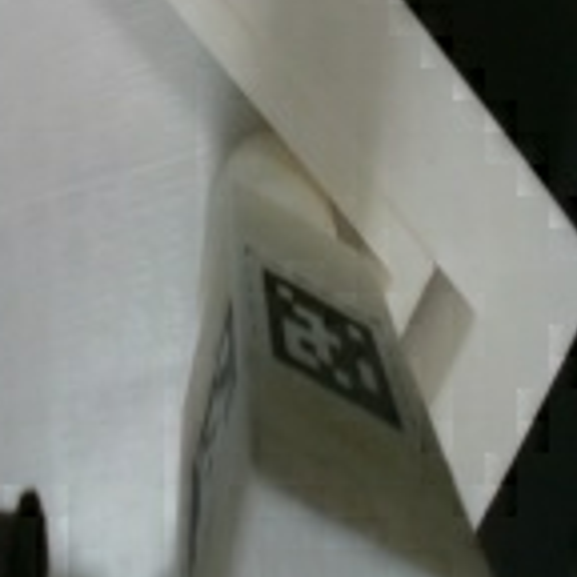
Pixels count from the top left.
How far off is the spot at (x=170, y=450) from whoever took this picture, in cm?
17.7 centimetres.
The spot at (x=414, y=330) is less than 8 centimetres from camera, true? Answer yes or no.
No.
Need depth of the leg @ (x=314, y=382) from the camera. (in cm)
8.8 centimetres.
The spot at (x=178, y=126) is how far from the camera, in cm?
15.8 centimetres.
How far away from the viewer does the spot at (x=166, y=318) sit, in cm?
16.9 centimetres.
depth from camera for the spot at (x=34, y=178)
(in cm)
16.0 centimetres.
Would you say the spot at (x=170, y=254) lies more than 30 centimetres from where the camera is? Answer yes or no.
No.
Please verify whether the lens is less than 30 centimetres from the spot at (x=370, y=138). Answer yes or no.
Yes.
